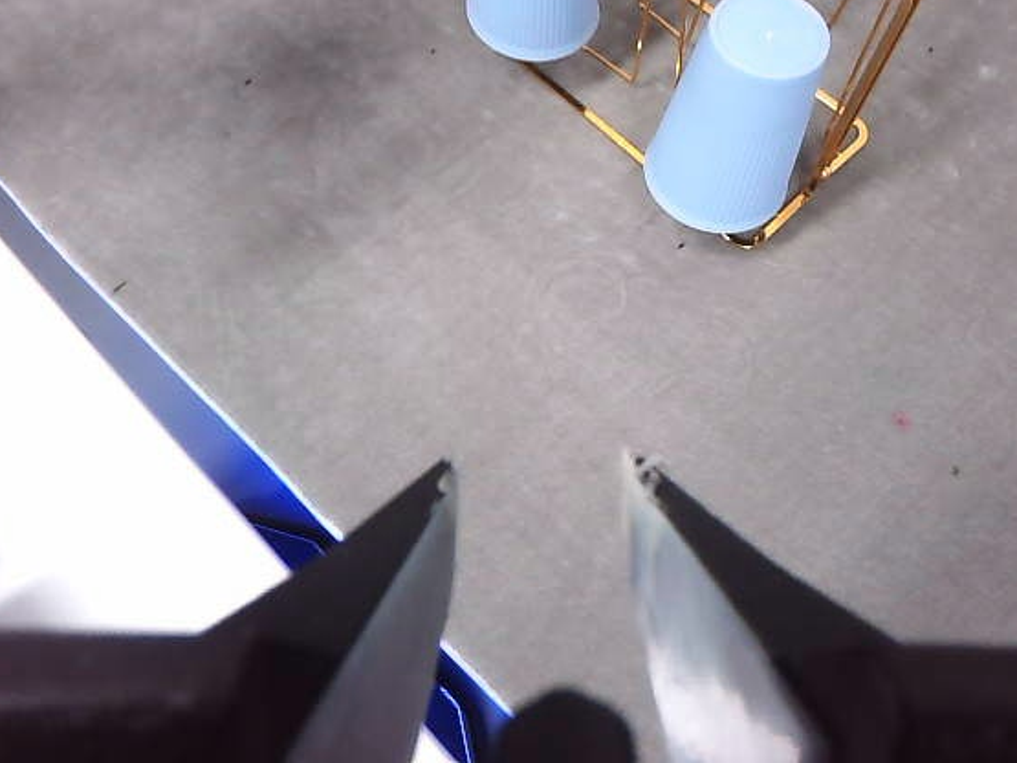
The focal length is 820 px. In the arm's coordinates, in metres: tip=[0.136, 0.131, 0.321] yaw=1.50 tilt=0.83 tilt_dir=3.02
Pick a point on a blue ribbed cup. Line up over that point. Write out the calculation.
Blue ribbed cup: pixel (724, 149)
Spot straight below the gripper: (513, 666)
Gap right in the image ~ 0.094 m
Gap up in the image ~ 0.230 m
Image right, in the arm's axes = (cos(yaw), sin(yaw)) = (cos(1.50), sin(1.50)) = (0.071, 0.997)
Image up, in the arm's axes = (-sin(yaw), cos(yaw)) = (-0.997, 0.071)
Move = gap right * image right + gap up * image up = 0.094 * (0.071, 0.997) + 0.230 * (-0.997, 0.071) = (-0.223, 0.110) m
Goal = tip + move = (0.136, 0.131) + (-0.223, 0.110) = (-0.087, 0.241) m
Length of the move = sqrt((-0.223)**2 + 0.110**2) = 0.249 m
Lined up before moving (within 0.02 m)? 0.249 >= 0.02, so no
